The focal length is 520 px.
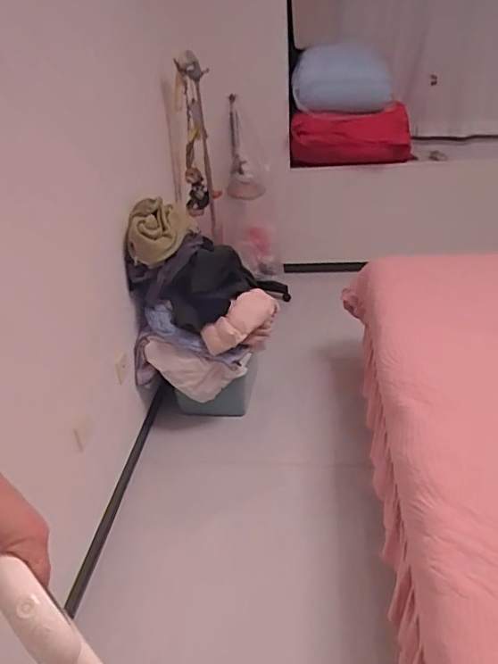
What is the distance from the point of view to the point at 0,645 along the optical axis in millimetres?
1153

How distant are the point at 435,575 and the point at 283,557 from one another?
3.077ft

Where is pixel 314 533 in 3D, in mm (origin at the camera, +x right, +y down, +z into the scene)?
(224, 687, 1780)

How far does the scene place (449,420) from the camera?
1263 millimetres

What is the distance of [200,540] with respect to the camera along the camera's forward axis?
179.5cm

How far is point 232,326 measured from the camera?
1.783 m

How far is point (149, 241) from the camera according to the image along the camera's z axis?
178.2 centimetres

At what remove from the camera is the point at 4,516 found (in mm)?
428

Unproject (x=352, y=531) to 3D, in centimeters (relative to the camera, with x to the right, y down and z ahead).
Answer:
(34.3, 66.3, 173.3)

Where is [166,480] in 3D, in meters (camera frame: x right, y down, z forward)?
(-0.300, 0.540, 1.895)

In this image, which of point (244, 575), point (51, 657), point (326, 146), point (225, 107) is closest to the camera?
point (51, 657)

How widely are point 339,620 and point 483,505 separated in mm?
771

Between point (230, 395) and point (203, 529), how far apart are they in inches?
18.66

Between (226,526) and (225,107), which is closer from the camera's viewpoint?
(226,526)

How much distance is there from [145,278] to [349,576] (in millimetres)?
1176

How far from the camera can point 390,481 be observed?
136.2 centimetres

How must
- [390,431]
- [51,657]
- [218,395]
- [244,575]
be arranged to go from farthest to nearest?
1. [218,395]
2. [244,575]
3. [390,431]
4. [51,657]

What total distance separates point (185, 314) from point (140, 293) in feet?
0.563

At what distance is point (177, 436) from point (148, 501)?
0.820ft

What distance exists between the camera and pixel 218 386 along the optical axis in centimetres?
187.4

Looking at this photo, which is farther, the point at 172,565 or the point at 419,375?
the point at 172,565

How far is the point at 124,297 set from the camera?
5.857 ft
